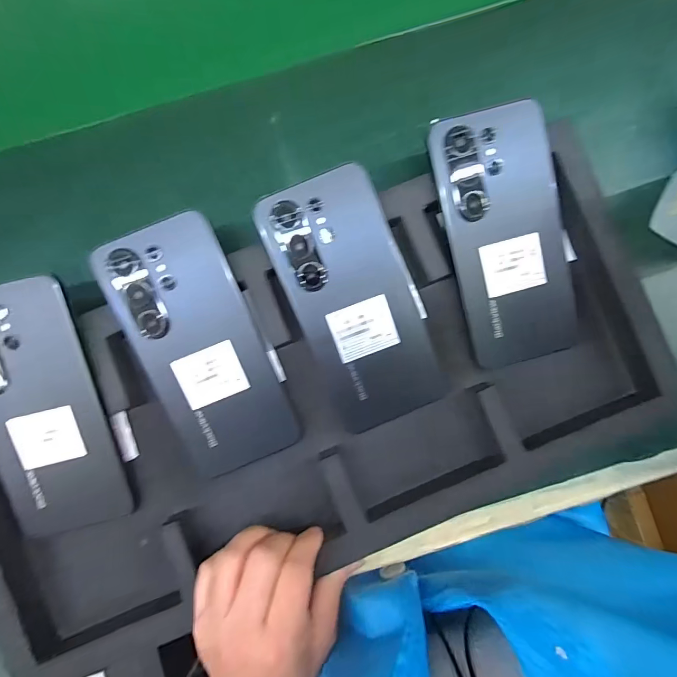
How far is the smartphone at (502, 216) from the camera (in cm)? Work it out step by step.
Edge pixels: (480, 110), (534, 358)
Actual size across the view ≈ 17.2 cm
Apparent size = √((534 - 480)² + (358 - 110)²) = 254 px
Focal length ≈ 380 px
Depth = focal length × actual size / apparent size = 380 × 17.2 / 254 = 25.7 cm
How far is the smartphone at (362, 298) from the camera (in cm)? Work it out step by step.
Edge pixels: (303, 181), (403, 415)
Actual size across the view ≈ 17.0 cm
Apparent size = √((403 - 303)² + (415 - 181)²) = 254 px
Depth = focal length × actual size / apparent size = 380 × 17.0 / 254 = 25.4 cm
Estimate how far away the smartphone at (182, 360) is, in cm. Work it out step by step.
Edge pixels: (141, 229), (257, 460)
Actual size across the view ≈ 17.1 cm
Apparent size = √((257 - 141)² + (460 - 229)²) = 258 px
Depth = focal length × actual size / apparent size = 380 × 17.1 / 258 = 25.2 cm
